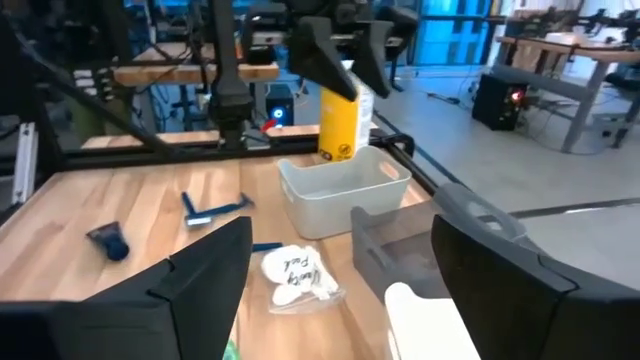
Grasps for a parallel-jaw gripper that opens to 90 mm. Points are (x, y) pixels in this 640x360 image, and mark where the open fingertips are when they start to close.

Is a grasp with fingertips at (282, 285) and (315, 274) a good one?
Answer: No

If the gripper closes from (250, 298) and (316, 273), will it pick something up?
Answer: No

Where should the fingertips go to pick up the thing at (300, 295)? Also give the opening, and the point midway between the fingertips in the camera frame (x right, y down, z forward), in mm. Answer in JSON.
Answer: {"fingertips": [[265, 291], [329, 269]], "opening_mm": 90, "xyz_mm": [-25, 131, 422]}

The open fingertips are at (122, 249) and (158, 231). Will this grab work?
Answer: No

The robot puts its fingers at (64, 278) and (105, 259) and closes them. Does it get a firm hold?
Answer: No

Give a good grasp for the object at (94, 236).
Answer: [[92, 251], [130, 234]]

